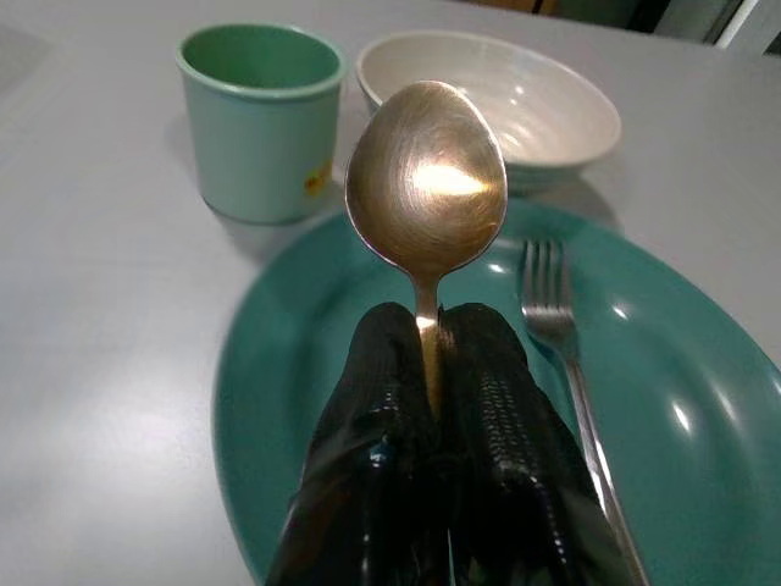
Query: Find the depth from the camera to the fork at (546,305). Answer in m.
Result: 0.234 m.
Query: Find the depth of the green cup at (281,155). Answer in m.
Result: 0.229 m.
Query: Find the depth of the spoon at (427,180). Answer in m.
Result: 0.126 m.
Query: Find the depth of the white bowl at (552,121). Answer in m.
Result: 0.325 m.
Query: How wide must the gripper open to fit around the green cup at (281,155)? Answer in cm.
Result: 6.7 cm.
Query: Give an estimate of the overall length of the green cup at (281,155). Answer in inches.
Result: 4.1 in.
